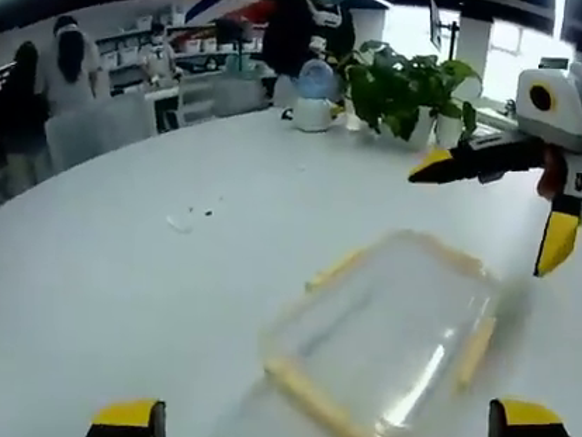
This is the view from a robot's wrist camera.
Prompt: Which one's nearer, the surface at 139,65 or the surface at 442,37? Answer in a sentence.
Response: When the surface at 139,65 and the surface at 442,37 are compared by distance to the camera, the closer is the surface at 442,37.

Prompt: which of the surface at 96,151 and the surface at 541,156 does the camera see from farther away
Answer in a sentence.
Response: Seen from the camera, of the surface at 96,151 and the surface at 541,156 the further one is the surface at 96,151.

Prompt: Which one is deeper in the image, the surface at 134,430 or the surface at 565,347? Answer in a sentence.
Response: In terms of distance to the camera, between the surface at 565,347 and the surface at 134,430 the larger belongs to the surface at 565,347.

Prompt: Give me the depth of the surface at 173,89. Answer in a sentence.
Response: In camera coordinates, the surface at 173,89 has a depth of 98.6 inches.

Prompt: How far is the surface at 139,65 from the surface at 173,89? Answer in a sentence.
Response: The distance from the surface at 139,65 to the surface at 173,89 is 78.1 inches.

